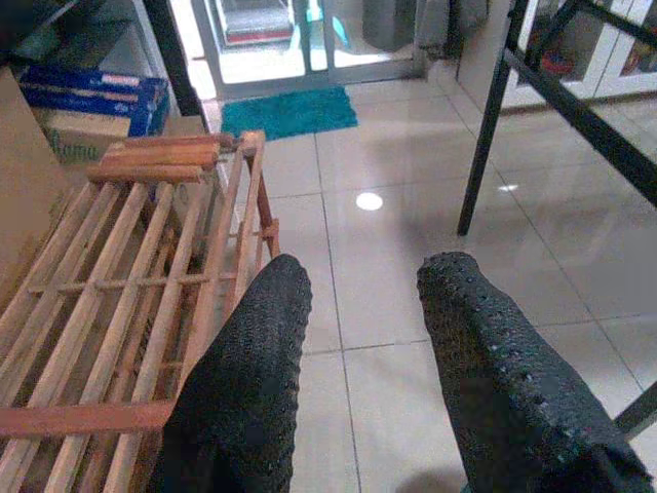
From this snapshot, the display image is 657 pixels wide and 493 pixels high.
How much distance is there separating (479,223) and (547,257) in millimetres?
183

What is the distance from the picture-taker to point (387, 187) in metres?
1.22

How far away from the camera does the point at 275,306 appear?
0.254 ft

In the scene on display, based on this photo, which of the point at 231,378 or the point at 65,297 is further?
the point at 65,297

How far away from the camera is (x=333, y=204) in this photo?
46.61 inches

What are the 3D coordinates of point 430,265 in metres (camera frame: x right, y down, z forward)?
(0.023, 0.005, 0.100)

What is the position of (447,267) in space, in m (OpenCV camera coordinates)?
(0.025, 0.005, 0.092)

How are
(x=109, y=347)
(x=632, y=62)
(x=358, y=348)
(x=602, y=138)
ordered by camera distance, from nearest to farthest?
(x=109, y=347)
(x=602, y=138)
(x=358, y=348)
(x=632, y=62)

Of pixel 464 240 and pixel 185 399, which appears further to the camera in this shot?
pixel 464 240

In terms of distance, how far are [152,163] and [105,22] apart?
84.7cm

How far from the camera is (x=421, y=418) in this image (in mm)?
783

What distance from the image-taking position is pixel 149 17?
121.0 centimetres

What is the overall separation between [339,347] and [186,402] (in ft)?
2.79

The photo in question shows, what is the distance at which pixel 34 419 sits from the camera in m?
0.33

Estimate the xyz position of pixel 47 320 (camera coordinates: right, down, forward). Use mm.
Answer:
(-303, 80, 443)

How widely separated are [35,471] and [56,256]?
9.70 inches

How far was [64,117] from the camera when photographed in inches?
27.50

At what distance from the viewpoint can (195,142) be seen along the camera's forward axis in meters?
0.61

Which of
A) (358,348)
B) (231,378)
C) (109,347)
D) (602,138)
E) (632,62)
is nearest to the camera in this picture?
(231,378)

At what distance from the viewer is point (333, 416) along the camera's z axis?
798mm

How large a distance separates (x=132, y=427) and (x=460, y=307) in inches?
13.12

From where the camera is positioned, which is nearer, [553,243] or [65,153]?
[65,153]

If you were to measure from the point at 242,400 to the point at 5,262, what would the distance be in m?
0.59
